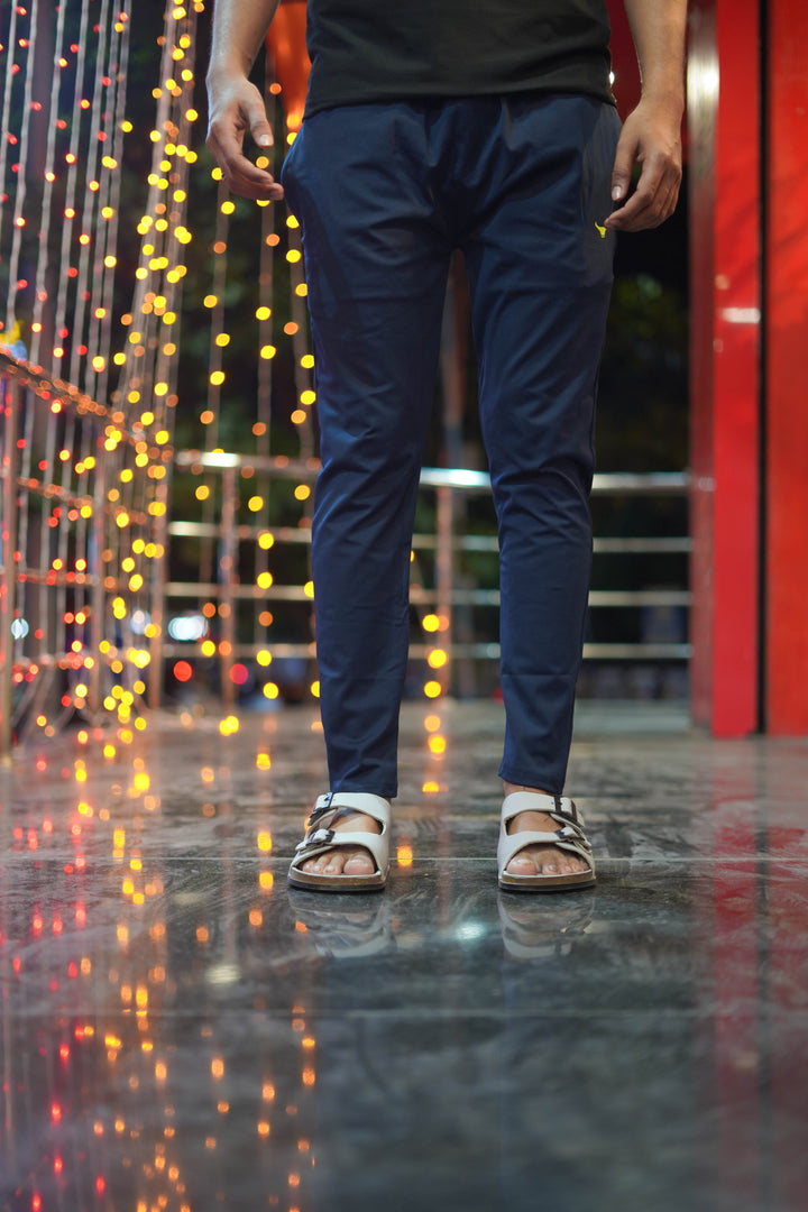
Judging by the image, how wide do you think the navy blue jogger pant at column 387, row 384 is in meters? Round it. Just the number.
0.4
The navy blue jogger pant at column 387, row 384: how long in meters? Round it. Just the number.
0.9
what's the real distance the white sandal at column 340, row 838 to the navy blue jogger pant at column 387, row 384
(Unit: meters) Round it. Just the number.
0.6
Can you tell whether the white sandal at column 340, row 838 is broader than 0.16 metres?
no
